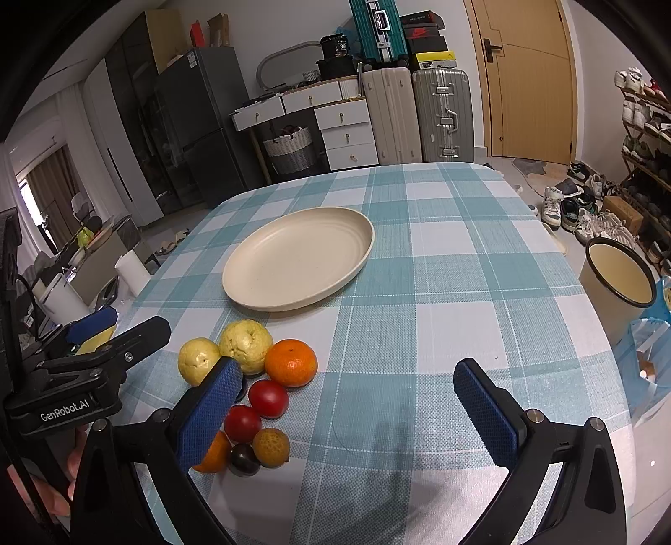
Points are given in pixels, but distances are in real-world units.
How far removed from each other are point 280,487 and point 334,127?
1905 millimetres

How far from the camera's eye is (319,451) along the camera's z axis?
167 mm

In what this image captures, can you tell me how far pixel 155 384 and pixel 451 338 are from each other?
0.338 m

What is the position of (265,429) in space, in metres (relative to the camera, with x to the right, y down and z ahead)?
(-0.061, 0.104, 0.164)

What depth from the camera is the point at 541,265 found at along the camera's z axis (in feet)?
0.816

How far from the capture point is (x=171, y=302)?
1.168ft

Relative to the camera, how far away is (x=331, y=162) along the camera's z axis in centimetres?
177.4

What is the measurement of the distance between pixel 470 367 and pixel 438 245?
247mm

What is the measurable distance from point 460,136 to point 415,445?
1.811 m

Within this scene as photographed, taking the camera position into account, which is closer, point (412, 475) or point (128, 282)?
point (412, 475)

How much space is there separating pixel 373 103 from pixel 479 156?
44.66 inches

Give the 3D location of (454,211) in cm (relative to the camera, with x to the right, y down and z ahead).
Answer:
(16.8, -12.5, 36.8)

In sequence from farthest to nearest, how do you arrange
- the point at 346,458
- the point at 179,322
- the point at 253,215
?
the point at 253,215 > the point at 179,322 > the point at 346,458

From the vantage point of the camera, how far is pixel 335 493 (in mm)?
141

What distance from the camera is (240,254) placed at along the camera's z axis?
1.169ft

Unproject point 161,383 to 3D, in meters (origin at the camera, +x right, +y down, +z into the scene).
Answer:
(-0.225, 0.113, 0.236)

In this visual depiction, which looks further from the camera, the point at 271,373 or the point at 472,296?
the point at 472,296

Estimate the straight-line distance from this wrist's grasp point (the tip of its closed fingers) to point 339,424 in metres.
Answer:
0.087

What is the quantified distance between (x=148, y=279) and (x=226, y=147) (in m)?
1.611

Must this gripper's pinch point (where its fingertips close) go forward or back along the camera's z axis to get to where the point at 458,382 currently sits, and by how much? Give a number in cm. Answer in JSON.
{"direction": "back", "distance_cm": 2.6}

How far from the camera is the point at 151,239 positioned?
2.192 m

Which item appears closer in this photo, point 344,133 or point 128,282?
point 128,282

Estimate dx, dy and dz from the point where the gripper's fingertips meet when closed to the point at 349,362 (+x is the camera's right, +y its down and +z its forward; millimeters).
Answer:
(0, 28, 93)

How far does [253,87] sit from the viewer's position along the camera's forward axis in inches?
65.31

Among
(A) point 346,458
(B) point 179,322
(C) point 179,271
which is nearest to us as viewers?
(A) point 346,458

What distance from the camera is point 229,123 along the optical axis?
160.1 centimetres

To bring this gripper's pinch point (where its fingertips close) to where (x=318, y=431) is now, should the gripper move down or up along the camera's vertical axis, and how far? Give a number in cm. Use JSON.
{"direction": "down", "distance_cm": 7.5}
